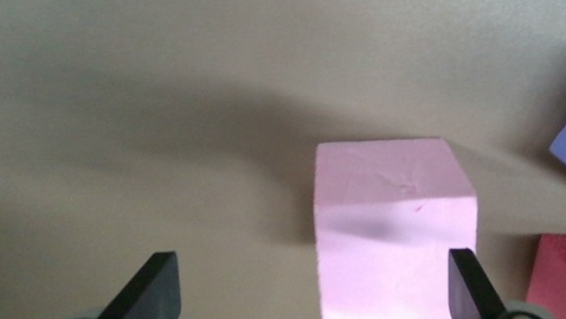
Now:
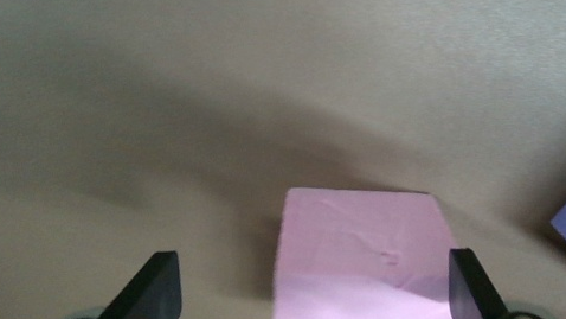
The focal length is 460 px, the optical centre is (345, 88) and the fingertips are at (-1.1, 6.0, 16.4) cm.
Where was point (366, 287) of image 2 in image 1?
[390, 211]
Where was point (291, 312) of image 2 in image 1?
[330, 237]
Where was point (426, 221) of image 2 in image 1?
[439, 159]
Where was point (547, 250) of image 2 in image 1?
[547, 173]
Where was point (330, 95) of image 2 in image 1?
[337, 64]
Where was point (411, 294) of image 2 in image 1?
[428, 214]
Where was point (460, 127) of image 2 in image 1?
[455, 76]
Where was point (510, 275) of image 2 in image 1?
[519, 200]
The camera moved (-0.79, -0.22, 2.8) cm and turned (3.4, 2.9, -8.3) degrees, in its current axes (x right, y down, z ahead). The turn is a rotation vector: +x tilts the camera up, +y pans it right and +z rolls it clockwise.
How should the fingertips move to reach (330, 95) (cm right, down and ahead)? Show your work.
Same point in image 1: (337, 64)
Lens distortion: small
Corrected for the turn = (337, 64) rotated by (-3.4, -2.9, 8.3) degrees = (315, 89)
Shift in x = 315 - 330 = -15 px
Pixels from centre = 315 - 345 = -30 px
Depth = (focal length × move right - pixels from centre × move ahead) / shift = (460 × (-0.79) - (-30) × 2.8) / (-15) = (-363.4 - (-84)) / (-15) = -279.4 / (-15) = 18.6 cm
Right of the camera = (x - centre x) × depth / focal length = (330 - 345) × 18.6 / 460 = -0.6 cm
Down from the camera = (y - centre y) × depth / focal length = (95 - 88) × 18.6 / 460 = 0.3 cm
From the fingertips = (right, down, depth) - fingertips = (-0.6, 0.3, 18.6) - (-1.1, 6.0, 16.4) = (0.5, -5.7, 2.2) cm
Between the fingers? no
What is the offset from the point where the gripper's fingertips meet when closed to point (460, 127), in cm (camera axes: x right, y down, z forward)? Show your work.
Same point in image 1: (455, 76)
Lens distortion: small
Corrected for the turn = (455, 76) rotated by (-3.4, -2.9, 8.3) degrees = (429, 117)
Shift in x = 429 - 460 = -31 px
Pixels from centre = 429 - 345 = 84 px
Depth = (focal length × move right - pixels from centre × move ahead) / shift = (460 × (-0.79) - 84 × 2.8) / (-31) = (-363.4 - 235.2) / (-31) = -598.6 / (-31) = 19.3 cm
Right of the camera = (x - centre x) × depth / focal length = (460 - 345) × 19.3 / 460 = 4.8 cm
Down from the camera = (y - centre y) × depth / focal length = (127 - 88) × 19.3 / 460 = 1.6 cm
From the fingertips = (right, down, depth) - fingertips = (4.8, 1.6, 19.3) - (-1.1, 6.0, 16.4) = (5.9, -4.4, 2.9) cm
Between the fingers? no
